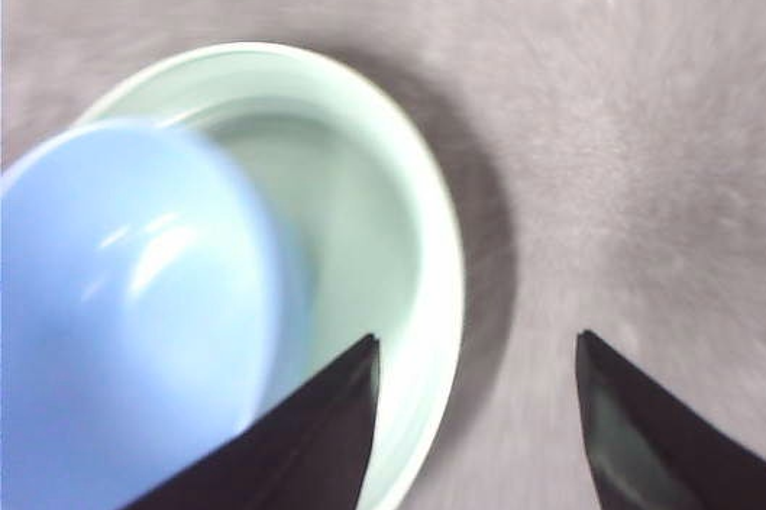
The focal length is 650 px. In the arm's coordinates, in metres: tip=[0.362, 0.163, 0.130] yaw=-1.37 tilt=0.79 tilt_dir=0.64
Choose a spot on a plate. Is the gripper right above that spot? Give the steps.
Plate: at (413, 229)
Going straight down, the gripper lands at: (594, 384)
Error right in the image ≈ -0.060 m
Error up in the image ≈ 0.053 m
Image right, in the arm's axes = (cos(yaw), sin(yaw)) = (cos(-1.37), sin(-1.37)) = (0.199, -0.980)
Image up, in the arm's axes = (-sin(yaw), cos(yaw)) = (0.980, 0.199)
Move = error right × image right + error up × image up = -0.060 × (0.199, -0.980) + 0.053 × (0.980, 0.199) = (0.040, 0.069) m
Target = tip + move = (0.362, 0.163) + (0.040, 0.069) = (0.402, 0.232) m
Length of the move = √(0.040² + 0.069²) = 0.080 m
Lined up (within 0.02 m)? 0.080 ≥ 0.02, so no
